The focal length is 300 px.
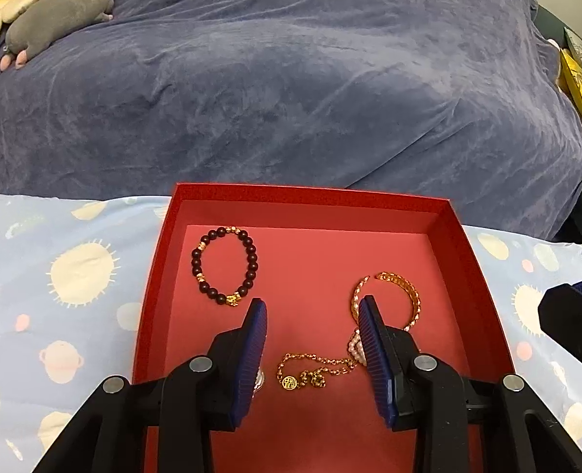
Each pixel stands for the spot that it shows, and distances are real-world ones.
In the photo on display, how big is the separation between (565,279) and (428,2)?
100.2 centimetres

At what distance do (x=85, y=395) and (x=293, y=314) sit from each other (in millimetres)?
172

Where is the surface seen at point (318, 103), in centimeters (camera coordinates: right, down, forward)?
(5.6, -28.2, 59.3)

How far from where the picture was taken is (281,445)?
16.0 centimetres

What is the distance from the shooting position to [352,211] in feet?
0.837

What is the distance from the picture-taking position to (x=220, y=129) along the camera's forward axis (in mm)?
622

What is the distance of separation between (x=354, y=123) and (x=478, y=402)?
0.634 meters

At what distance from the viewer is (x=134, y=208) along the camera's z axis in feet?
0.841

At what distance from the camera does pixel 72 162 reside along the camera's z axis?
646 mm

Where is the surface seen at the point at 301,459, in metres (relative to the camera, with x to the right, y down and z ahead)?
(0.004, 0.143, 0.155)

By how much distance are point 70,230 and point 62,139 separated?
0.598 meters

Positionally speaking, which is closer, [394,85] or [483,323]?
[483,323]

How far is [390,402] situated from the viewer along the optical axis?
2.64 inches

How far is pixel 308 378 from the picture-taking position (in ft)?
0.628

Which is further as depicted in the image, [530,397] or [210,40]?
[210,40]

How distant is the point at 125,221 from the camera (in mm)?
246

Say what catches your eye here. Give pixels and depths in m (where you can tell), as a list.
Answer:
- gold bangle (387,299)
- gold chain (312,364)
- red tray (312,202): 0.246 m
- bead bracelet (224,266)

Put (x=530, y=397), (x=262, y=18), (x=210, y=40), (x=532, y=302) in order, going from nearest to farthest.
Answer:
1. (x=530, y=397)
2. (x=532, y=302)
3. (x=210, y=40)
4. (x=262, y=18)
